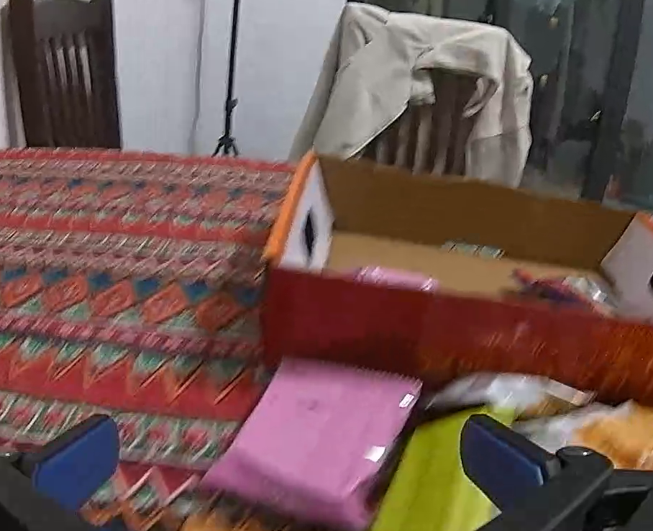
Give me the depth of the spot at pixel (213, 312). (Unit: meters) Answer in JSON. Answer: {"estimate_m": 0.349}
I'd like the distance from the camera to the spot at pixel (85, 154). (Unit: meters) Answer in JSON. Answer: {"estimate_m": 0.636}
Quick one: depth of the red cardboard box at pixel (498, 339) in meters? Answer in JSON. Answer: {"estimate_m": 0.276}
